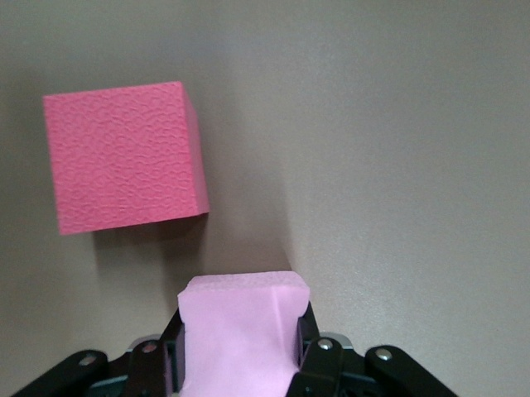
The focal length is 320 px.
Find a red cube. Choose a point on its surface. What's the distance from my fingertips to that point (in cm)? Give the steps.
Where the fingertips would meet: at (245, 316), depth: about 16.4 cm
Red cube: at (124, 169), depth: about 13.9 cm
Forward = object depth - fingertip depth = 13.9 - 16.4 = -2.5 cm
Right of the fingertips: about -5.1 cm
Down from the fingertips: about -7.3 cm
Distance = sqrt(forward^2 + right^2 + down^2) = sqrt((-2.5)^2 + (-5.1)^2 + (-7.3)^2) = 9.2 cm
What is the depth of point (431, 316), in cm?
19.8
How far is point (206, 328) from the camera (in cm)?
13.3
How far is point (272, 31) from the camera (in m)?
0.199
